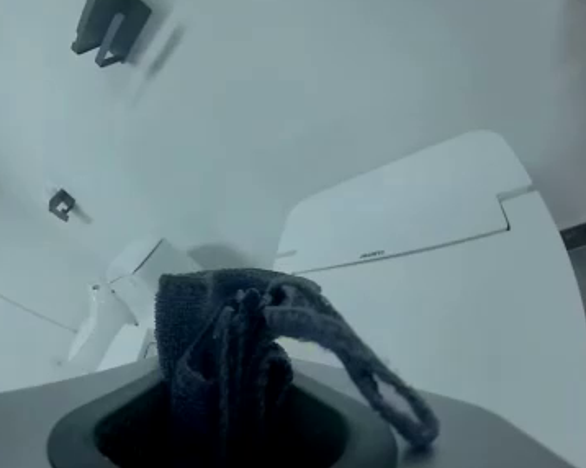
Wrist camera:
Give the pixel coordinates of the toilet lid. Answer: (437, 254)
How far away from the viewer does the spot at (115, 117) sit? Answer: ~57.8 cm.
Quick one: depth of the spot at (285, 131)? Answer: ~54.0 cm.
